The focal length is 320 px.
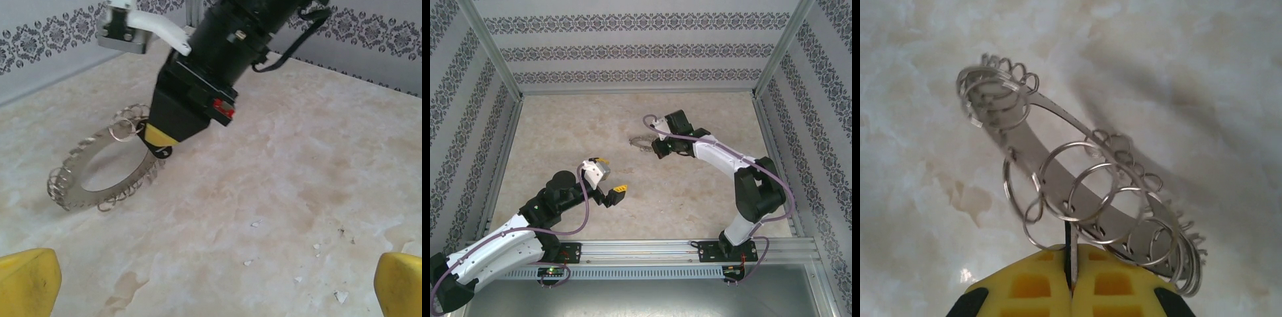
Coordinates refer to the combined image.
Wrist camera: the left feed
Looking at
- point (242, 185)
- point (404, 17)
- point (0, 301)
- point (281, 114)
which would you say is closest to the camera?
point (0, 301)

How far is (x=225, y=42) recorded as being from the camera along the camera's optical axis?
0.807ft

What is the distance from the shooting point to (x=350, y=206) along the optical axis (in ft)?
1.306

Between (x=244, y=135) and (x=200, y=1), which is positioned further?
(x=200, y=1)

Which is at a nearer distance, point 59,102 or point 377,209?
point 377,209

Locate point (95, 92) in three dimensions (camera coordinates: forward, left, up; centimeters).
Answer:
(59.8, 21.9, 12.6)

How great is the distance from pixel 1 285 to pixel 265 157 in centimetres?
41.4

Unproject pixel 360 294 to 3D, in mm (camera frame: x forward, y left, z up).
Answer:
(316, -150, -137)

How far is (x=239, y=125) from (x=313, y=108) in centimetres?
14.7

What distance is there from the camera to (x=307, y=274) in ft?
1.089

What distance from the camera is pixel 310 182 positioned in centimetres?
42.9

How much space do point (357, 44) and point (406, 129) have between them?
0.256 meters

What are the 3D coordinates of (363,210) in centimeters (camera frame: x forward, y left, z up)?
(39.3, -19.1, -6.6)

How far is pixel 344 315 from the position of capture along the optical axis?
0.989 feet

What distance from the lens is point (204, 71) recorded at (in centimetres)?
25.7

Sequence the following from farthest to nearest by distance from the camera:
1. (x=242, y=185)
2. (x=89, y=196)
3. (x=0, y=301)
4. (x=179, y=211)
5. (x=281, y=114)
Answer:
(x=281, y=114) > (x=242, y=185) > (x=179, y=211) > (x=89, y=196) > (x=0, y=301)

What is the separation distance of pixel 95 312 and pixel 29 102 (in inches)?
16.79

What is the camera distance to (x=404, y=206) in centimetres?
39.8

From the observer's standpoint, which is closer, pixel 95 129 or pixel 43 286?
pixel 43 286

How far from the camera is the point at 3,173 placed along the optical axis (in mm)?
439

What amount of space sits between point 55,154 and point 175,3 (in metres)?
0.574

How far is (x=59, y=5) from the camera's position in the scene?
610 millimetres

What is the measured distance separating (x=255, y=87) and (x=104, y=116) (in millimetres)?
287
